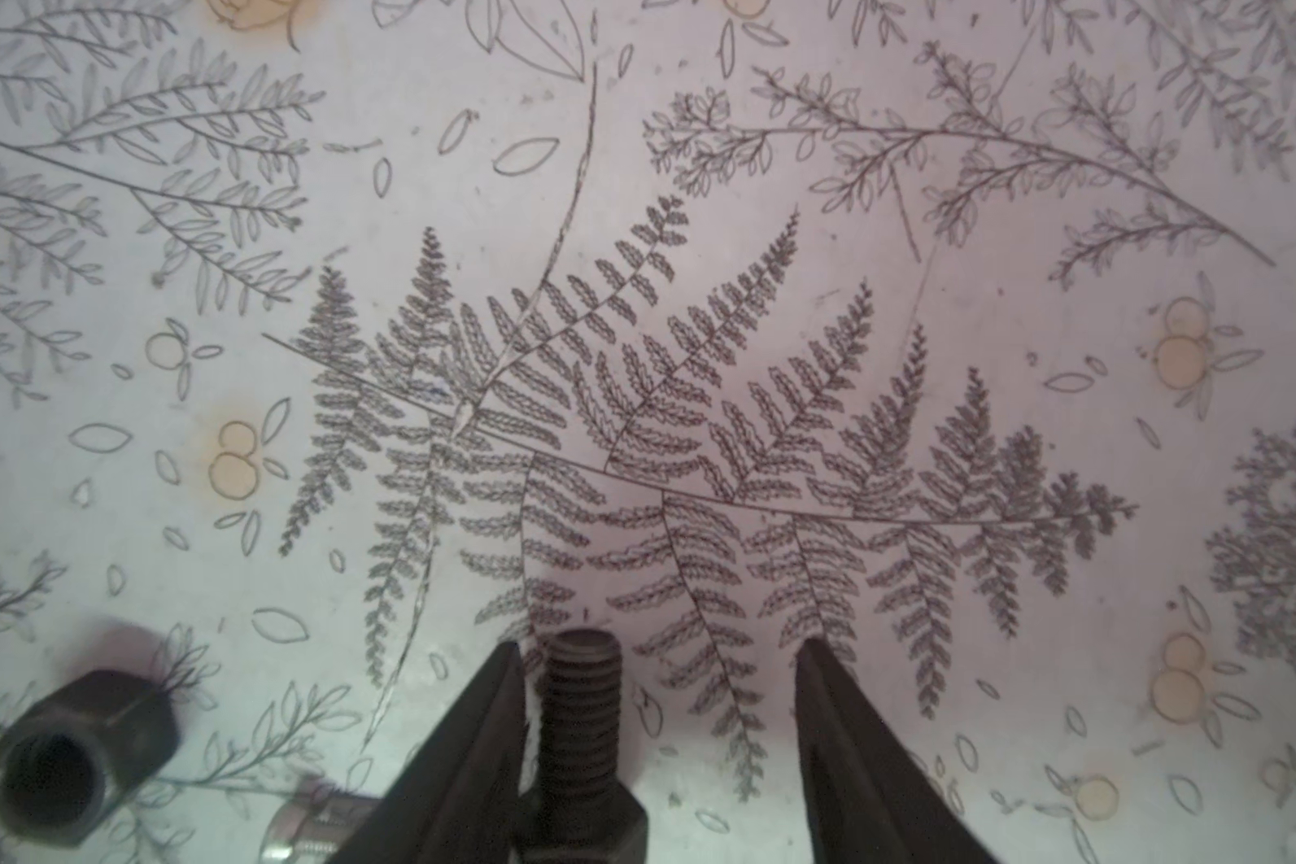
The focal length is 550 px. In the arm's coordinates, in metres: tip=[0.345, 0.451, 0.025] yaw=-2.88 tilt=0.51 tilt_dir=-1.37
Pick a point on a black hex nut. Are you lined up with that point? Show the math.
Black hex nut: at (88, 744)
Going straight down, the gripper lands at: (664, 654)
Offset right in the picture ≈ -0.095 m
Offset up in the picture ≈ -0.009 m
Picture right, in the arm's axes = (cos(yaw), sin(yaw)) = (cos(-2.88), sin(-2.88)) = (-0.966, -0.259)
Picture up, in the arm's axes = (-sin(yaw), cos(yaw)) = (0.259, -0.966)
Move = offset right × picture right + offset up × picture up = -0.095 × (-0.966, -0.259) + (-0.009) × (0.259, -0.966) = (0.089, 0.033) m
Target = tip + move = (0.345, 0.451) + (0.089, 0.033) = (0.434, 0.484) m
Distance to move = √(0.089² + 0.033²) = 0.095 m
Lined up (within 0.02 m)? 0.095 ≥ 0.02, so no
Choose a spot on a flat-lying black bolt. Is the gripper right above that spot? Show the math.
Flat-lying black bolt: at (586, 821)
Going straight down, the gripper lands at: (664, 654)
Offset right in the picture ≈ -0.012 m
Offset up in the picture ≈ -0.018 m
Picture right, in the arm's axes = (cos(yaw), sin(yaw)) = (cos(-2.88), sin(-2.88)) = (-0.966, -0.259)
Picture up, in the arm's axes = (-sin(yaw), cos(yaw)) = (0.259, -0.966)
Move = offset right × picture right + offset up × picture up = -0.012 × (-0.966, -0.259) + (-0.018) × (0.259, -0.966) = (0.007, 0.020) m
Target = tip + move = (0.345, 0.451) + (0.007, 0.020) = (0.352, 0.471) m
Distance to move = √(0.007² + 0.020²) = 0.021 m
Lined up (within 0.02 m)? 0.021 ≥ 0.02, so no
